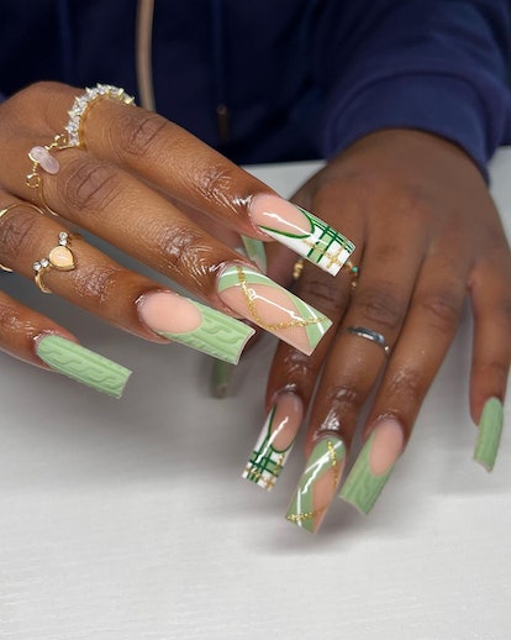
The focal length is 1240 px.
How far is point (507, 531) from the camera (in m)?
0.369
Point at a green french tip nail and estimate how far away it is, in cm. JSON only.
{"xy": [215, 335], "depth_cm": 35.1}
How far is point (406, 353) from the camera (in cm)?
40.8
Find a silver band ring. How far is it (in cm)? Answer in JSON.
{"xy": [369, 336], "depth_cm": 41.0}
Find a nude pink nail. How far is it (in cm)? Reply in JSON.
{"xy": [301, 231], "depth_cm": 35.9}
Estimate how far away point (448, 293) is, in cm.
42.7
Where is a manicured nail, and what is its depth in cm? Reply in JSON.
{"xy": [194, 325], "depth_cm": 35.0}
